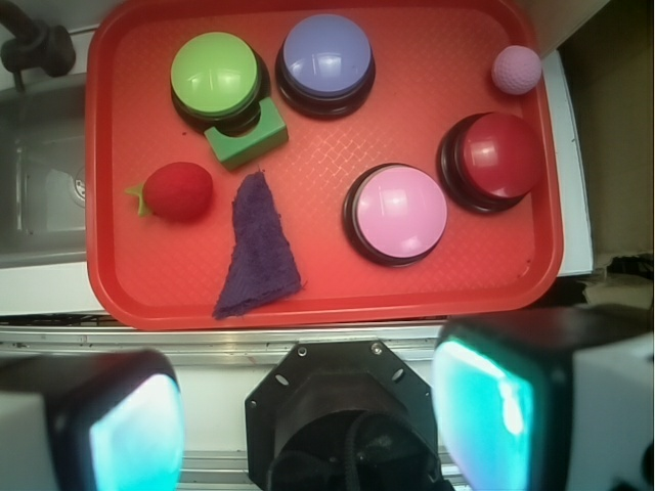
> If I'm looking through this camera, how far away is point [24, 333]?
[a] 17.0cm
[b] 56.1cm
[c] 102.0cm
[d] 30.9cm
[d]
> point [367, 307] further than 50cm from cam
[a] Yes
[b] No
[b]
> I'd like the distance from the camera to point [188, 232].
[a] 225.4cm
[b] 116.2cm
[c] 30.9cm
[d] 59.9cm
[c]
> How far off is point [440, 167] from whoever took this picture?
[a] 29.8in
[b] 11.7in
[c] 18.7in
[b]
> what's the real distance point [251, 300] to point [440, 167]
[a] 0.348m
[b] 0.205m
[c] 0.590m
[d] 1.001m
[b]
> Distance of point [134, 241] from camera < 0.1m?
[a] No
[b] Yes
[a]
